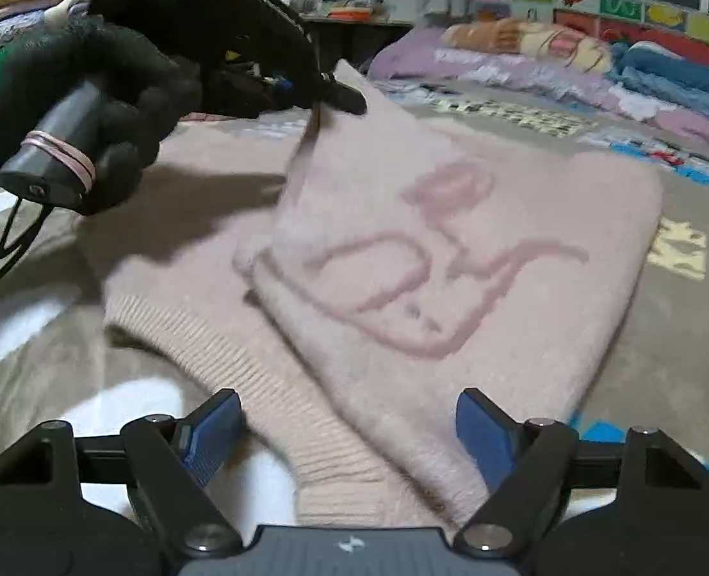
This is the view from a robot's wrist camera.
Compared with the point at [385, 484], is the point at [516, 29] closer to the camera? No
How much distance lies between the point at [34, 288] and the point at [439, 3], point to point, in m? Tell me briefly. They're about 1.962 meters apart.
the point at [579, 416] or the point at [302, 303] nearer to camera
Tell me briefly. The point at [579, 416], I think.
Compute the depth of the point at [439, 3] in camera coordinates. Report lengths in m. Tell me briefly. 1.702 meters or so.
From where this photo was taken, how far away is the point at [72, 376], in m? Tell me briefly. Roughly 0.175 meters.
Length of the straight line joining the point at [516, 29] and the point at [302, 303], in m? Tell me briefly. About 1.526 meters.
